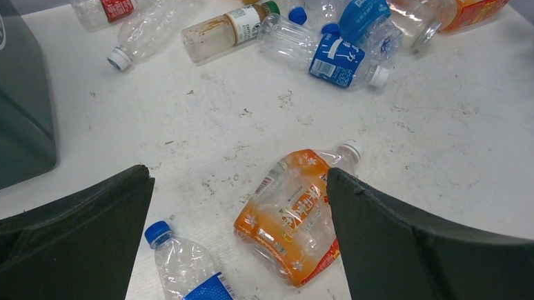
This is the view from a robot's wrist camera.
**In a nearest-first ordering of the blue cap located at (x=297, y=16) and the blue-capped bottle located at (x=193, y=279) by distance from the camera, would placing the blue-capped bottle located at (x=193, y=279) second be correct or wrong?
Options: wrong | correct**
wrong

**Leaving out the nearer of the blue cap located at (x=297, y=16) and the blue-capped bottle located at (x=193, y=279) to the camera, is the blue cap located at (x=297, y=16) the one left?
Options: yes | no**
yes

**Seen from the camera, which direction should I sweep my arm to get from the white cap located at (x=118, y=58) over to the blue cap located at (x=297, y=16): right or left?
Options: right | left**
right

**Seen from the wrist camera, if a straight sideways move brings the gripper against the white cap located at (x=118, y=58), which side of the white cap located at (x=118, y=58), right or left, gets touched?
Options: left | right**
right

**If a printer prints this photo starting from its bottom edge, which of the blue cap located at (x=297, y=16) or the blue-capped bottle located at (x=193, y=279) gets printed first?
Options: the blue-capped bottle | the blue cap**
the blue-capped bottle

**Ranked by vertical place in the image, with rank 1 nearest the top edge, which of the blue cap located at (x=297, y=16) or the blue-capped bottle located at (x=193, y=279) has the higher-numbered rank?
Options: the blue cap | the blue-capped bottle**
the blue-capped bottle

